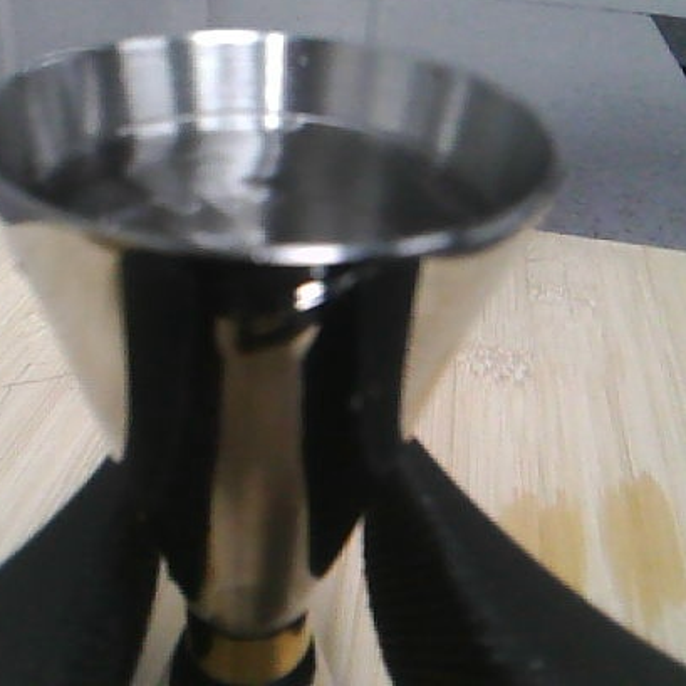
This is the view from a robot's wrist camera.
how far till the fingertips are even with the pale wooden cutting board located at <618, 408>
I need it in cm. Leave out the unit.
8.7
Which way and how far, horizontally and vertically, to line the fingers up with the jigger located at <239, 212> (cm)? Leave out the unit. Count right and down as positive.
[-0.3, -4.4]
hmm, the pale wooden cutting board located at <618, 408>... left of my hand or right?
right
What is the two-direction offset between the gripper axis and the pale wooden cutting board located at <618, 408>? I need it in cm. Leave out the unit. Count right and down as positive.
[9.1, 4.1]
